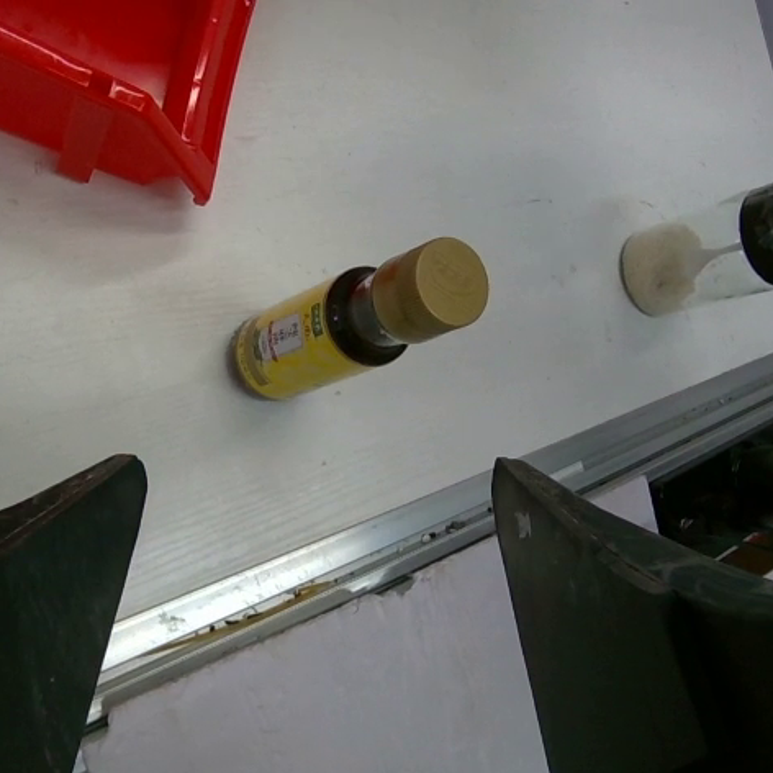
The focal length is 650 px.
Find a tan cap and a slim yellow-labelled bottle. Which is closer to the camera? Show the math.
Tan cap: pixel (428, 290), depth ≈ 18.8 cm
Slim yellow-labelled bottle: pixel (348, 326), depth ≈ 22.2 cm
Compare the depths: 18.8 < 22.2
Closer: tan cap
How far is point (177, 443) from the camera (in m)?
0.301
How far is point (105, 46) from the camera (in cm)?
30.0
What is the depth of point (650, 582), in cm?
7.7
